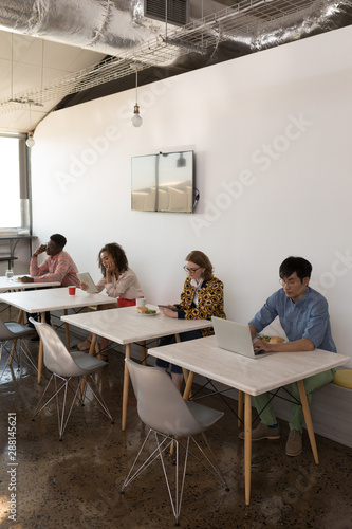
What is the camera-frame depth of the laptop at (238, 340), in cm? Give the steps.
Edges: (212, 317), (259, 356)
Real size across the view ≈ 36.1 cm
Size in pixels = sqrt((259 - 212)^2 + (356 - 317)^2) = 61 px
Focal length ≈ 520 px
Distance from the camera = focal length * real size / size in pixels = 520 * 36.1 / 61 = 307.7 cm
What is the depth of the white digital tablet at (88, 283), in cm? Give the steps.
Edges: (80, 272), (93, 293)
Real size across the view ≈ 24.2 cm
Size in pixels = sqrt((93 - 80)^2 + (293 - 272)^2) = 25 px
Distance from the camera = focal length * real size / size in pixels = 520 * 24.2 / 25 = 503.4 cm
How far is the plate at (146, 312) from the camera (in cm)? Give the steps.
Edges: (135, 312), (159, 312)
Real size across the view ≈ 18.8 cm
Size in pixels = 159 - 135 = 24 px
Distance from the camera = focal length * real size / size in pixels = 520 * 18.8 / 24 = 407.3 cm
